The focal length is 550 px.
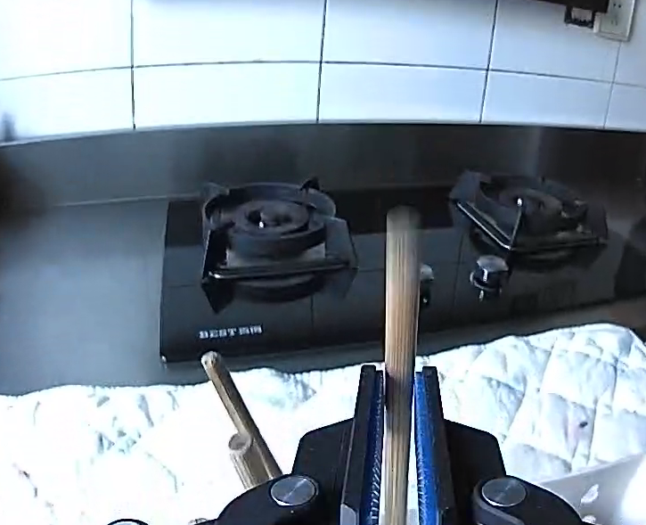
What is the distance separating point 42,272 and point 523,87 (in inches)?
36.84

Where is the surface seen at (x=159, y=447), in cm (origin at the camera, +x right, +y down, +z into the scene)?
(-14.2, 15.5, 43.3)

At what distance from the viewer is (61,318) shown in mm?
624

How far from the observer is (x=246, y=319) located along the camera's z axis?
0.64 meters

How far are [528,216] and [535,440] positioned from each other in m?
0.46

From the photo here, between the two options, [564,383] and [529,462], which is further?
[564,383]

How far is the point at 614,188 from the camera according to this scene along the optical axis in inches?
42.21

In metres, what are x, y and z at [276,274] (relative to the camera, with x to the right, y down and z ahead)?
(-0.060, 0.015, 0.712)

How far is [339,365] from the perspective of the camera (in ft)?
1.89

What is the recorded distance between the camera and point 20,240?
2.578 ft

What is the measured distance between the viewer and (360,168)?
39.60 inches

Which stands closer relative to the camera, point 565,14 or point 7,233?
point 7,233

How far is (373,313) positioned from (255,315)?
14.2cm

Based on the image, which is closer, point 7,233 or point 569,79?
point 7,233

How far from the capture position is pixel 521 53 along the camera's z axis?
98.2cm

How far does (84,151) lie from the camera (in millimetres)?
877

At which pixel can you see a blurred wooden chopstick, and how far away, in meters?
(399, 310), 0.112 meters

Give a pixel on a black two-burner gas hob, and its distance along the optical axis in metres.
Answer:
(314, 298), 0.682 metres

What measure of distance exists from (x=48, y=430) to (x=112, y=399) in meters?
0.07
